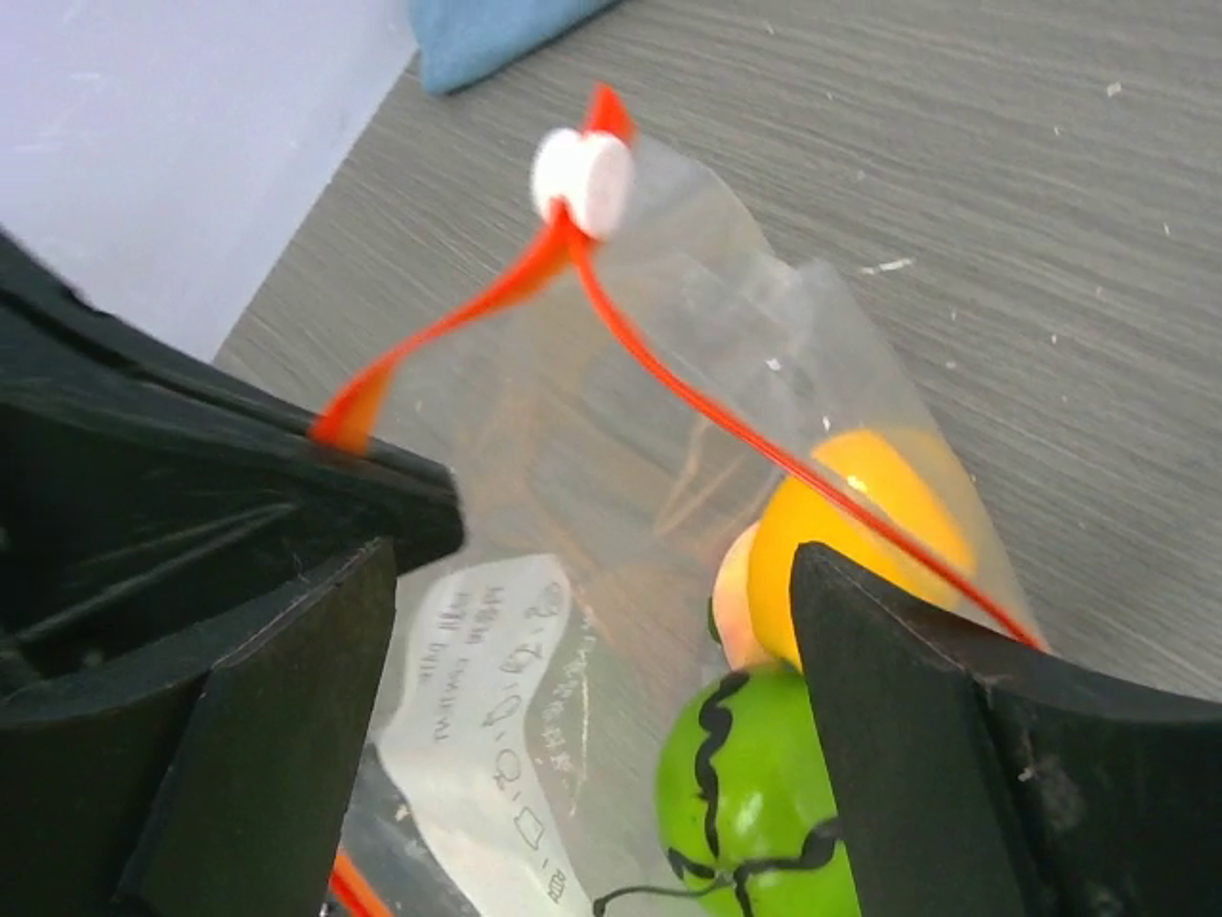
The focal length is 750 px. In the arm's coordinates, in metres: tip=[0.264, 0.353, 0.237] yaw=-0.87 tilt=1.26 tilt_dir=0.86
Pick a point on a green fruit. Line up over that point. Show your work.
Green fruit: at (749, 826)
Spot straight below the gripper: (814, 656)
Gap right in the image ≈ 0.002 m
Gap up in the image ≈ -0.058 m
Image right, in the arm's axes = (cos(yaw), sin(yaw)) = (cos(-0.87), sin(-0.87)) = (0.645, -0.764)
Image up, in the arm's axes = (-sin(yaw), cos(yaw)) = (0.764, 0.645)
Move = gap right · image right + gap up · image up = 0.002 · (0.645, -0.764) + (-0.058) · (0.764, 0.645) = (-0.043, -0.039) m
Target = tip + move = (0.264, 0.353) + (-0.043, -0.039) = (0.221, 0.314) m
Length of the move = √((-0.043)² + (-0.039)²) = 0.058 m
Lined up before moving (within 0.02 m)? 0.058 ≥ 0.02, so no
